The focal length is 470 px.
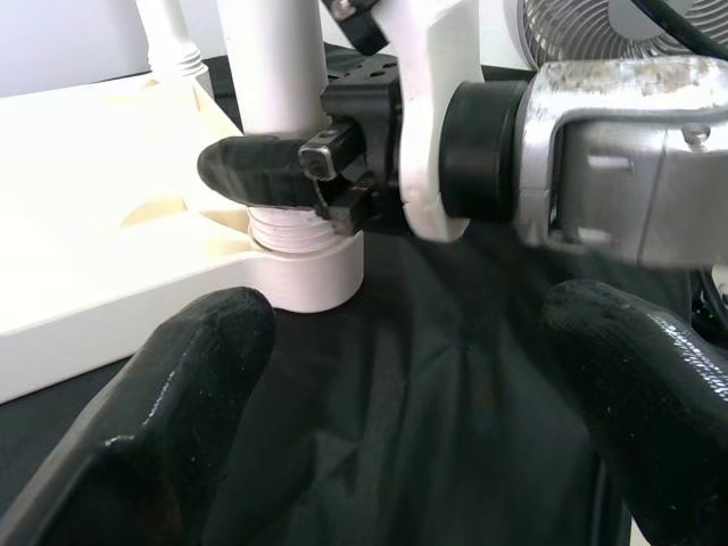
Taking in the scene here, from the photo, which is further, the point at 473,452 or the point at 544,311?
the point at 473,452

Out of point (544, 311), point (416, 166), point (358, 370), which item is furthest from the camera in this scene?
point (358, 370)

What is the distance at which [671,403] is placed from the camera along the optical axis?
0.063 m

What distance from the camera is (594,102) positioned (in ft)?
0.380

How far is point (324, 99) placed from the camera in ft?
0.507

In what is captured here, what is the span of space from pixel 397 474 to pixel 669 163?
13.3cm

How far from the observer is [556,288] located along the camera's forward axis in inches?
3.79

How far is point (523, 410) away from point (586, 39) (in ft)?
1.445

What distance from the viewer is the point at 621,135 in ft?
0.372

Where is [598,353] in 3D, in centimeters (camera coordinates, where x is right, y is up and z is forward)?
(3.9, -1.4, 7.9)

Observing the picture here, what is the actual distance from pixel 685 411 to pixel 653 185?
0.071m

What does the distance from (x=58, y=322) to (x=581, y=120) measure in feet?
0.662

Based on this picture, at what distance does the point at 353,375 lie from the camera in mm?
205

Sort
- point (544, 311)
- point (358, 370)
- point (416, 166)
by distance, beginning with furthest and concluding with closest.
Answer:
point (358, 370) > point (416, 166) > point (544, 311)

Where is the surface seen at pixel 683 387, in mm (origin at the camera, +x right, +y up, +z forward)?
(42, -15, 62)

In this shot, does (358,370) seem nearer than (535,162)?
No

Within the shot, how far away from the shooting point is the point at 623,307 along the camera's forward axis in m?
0.077

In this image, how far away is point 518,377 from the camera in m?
0.200

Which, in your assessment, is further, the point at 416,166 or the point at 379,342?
the point at 379,342

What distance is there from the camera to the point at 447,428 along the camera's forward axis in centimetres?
18.4

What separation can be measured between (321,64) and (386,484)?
157 mm

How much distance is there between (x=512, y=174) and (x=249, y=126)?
11.1 cm

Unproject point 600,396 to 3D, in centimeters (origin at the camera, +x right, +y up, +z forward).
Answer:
(3.9, -2.1, 7.8)
